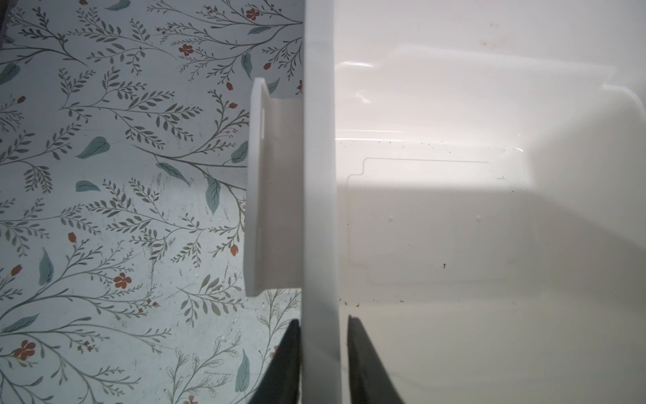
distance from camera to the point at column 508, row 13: 14.0 cm
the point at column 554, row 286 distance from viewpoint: 26.7 cm
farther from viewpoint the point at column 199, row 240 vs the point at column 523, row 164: the point at column 523, row 164
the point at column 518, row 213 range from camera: 28.3 cm
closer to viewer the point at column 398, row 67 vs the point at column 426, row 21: the point at column 426, row 21
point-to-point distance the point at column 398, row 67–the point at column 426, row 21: 3.3 cm
